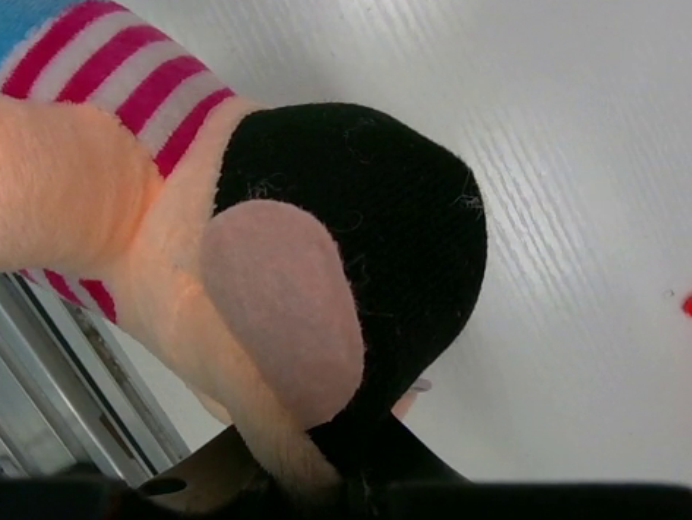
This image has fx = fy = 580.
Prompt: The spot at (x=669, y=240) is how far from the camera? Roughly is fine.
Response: 25cm

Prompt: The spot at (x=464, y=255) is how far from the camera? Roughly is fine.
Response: 10cm

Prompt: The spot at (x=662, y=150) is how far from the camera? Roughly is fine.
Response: 24cm

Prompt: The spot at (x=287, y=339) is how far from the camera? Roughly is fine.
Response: 8cm

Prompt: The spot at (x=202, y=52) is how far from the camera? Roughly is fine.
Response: 25cm

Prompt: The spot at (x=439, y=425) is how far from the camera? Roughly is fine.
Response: 27cm

